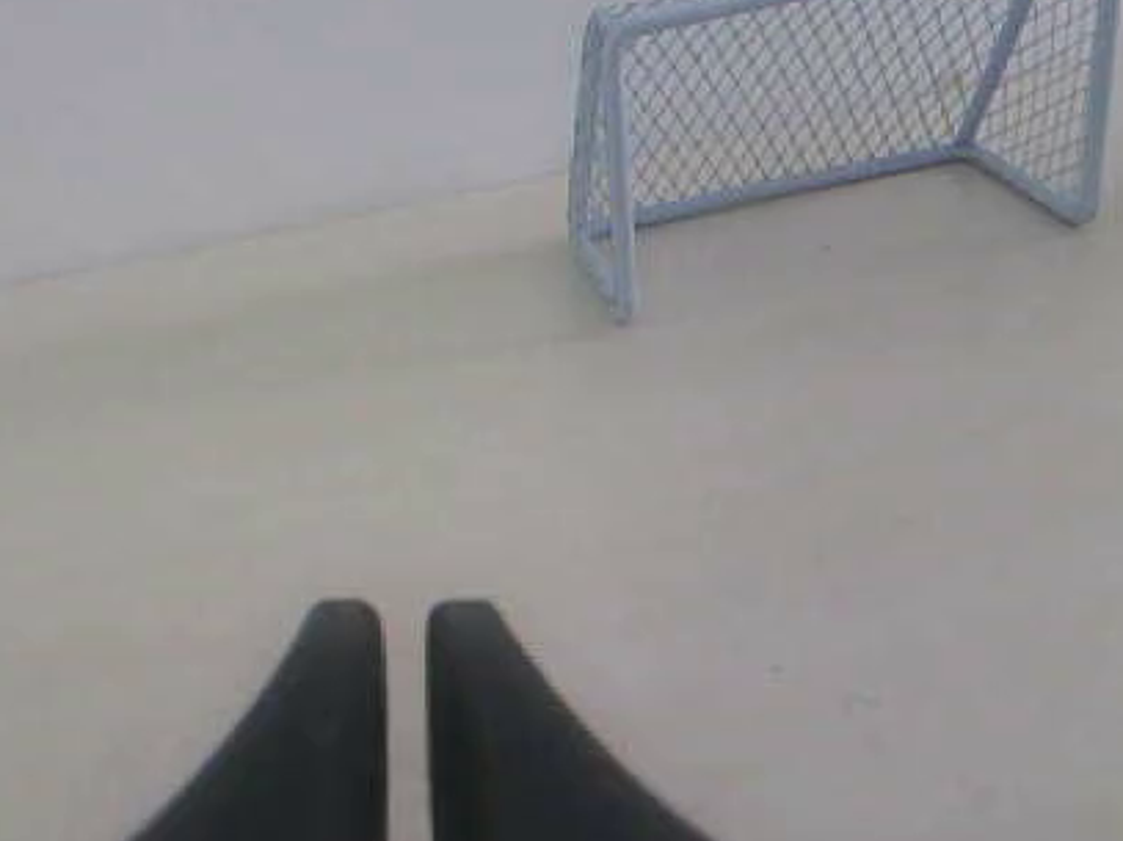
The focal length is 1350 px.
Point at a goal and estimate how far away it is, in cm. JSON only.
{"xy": [848, 92], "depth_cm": 63.7}
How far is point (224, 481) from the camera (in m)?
0.500
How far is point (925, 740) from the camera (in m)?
0.349
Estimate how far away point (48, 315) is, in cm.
64.4
